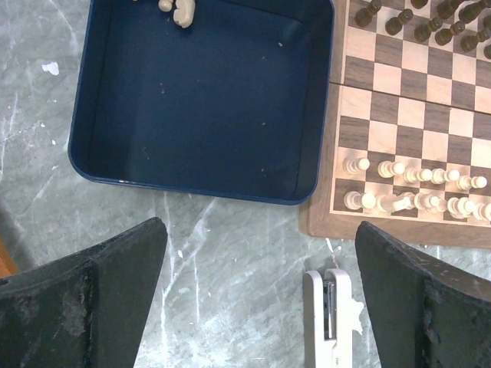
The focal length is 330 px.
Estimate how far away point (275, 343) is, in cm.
31.3
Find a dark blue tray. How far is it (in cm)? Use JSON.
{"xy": [200, 100], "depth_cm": 30.2}
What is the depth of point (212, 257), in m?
0.302
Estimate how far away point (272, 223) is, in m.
0.317
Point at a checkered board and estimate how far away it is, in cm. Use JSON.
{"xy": [426, 72], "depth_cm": 33.7}
